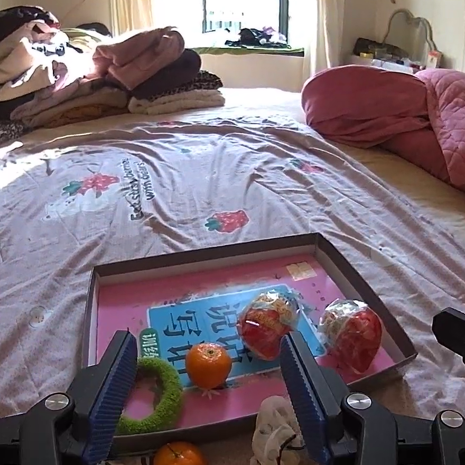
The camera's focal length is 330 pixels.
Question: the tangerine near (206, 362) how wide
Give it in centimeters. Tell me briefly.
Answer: I'd put it at 3.9 centimeters.

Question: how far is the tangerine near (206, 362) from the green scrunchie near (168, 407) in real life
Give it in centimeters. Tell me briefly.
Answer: About 5.1 centimeters apart.

